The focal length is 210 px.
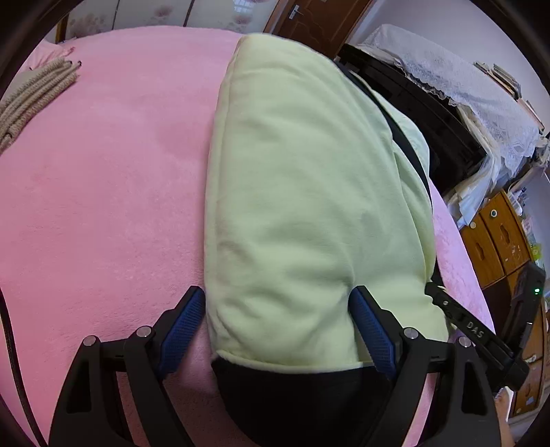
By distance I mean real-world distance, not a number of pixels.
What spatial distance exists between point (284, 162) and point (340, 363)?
0.320 feet

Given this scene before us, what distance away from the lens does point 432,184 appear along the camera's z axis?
1.183 ft

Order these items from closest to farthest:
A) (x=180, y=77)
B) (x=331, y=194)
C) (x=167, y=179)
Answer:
(x=331, y=194) → (x=167, y=179) → (x=180, y=77)

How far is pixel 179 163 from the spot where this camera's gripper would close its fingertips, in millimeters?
110

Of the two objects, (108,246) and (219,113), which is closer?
(108,246)

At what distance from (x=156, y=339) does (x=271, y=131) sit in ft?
0.348

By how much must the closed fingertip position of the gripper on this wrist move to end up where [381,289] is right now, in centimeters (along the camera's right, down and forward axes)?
(7.5, 0.5, 0.2)

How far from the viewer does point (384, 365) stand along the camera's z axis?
0.206 ft

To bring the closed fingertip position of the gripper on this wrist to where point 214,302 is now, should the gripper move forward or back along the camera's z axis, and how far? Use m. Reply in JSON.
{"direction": "back", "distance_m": 0.045}

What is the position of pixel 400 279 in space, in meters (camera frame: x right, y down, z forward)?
(0.101, 0.037, 0.145)

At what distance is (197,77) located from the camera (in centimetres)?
23.2

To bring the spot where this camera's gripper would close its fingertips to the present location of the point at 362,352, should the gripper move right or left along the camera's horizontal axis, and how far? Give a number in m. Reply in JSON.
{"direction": "right", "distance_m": 0.045}

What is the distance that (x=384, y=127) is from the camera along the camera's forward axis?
15.5cm

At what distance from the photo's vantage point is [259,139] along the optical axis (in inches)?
3.81

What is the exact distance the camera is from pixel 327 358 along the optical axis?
0.264ft

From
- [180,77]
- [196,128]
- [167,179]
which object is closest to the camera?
[167,179]

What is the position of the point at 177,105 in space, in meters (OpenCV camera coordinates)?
(-0.102, -0.134, 0.177)

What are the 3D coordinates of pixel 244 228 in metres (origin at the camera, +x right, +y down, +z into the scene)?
(-0.012, -0.002, 0.087)

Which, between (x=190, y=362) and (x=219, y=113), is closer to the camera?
(x=190, y=362)

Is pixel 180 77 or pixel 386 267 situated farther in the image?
pixel 180 77

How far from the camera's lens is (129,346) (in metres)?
0.057

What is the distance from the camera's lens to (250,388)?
0.236 feet

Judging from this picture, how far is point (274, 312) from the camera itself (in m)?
0.079

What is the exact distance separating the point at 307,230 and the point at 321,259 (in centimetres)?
1.4

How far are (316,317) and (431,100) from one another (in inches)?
50.49

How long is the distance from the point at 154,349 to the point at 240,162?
0.089 m

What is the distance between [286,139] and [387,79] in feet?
4.751
